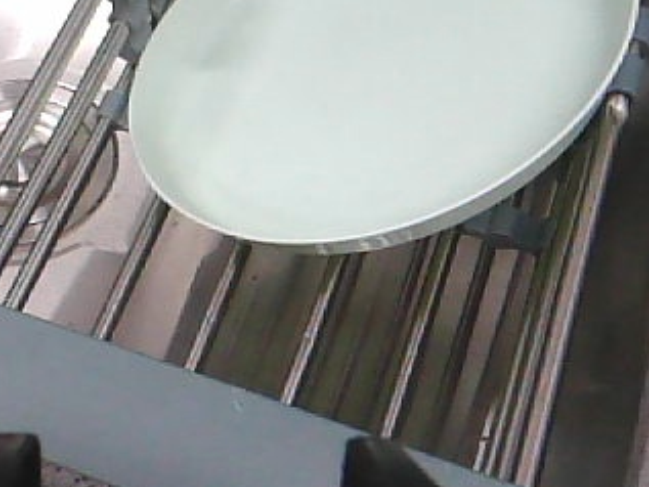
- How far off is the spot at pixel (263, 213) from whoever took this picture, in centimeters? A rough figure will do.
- around 36 cm
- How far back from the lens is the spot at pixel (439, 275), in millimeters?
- around 375 mm
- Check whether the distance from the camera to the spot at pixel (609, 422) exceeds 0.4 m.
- no
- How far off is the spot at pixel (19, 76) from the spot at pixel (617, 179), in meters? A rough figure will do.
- around 0.36 m
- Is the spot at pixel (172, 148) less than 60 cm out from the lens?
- yes
